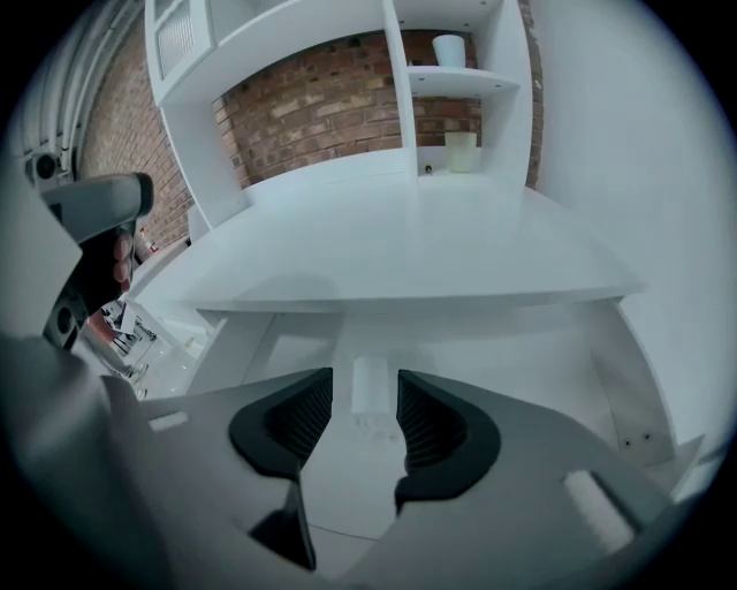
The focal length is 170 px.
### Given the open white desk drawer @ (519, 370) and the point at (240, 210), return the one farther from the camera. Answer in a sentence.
Out of the open white desk drawer @ (519, 370) and the point at (240, 210), the one further from the camera is the point at (240, 210).

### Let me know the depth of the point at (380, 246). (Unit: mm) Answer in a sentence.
The point at (380, 246) lies at roughly 172 millimeters from the camera.

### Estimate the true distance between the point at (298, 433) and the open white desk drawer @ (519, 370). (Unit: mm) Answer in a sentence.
The actual distance between the point at (298, 433) and the open white desk drawer @ (519, 370) is close to 252 millimeters.

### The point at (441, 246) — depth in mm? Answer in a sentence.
From the lens, the point at (441, 246) is about 156 millimeters away.

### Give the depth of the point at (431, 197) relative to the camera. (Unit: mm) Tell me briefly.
The point at (431, 197) sits 272 millimeters from the camera.

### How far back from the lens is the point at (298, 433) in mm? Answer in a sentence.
The point at (298, 433) appears at a camera distance of 62 millimeters.

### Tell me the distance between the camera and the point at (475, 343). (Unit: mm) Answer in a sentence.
From the viewpoint of this photo, the point at (475, 343) is 210 millimeters away.

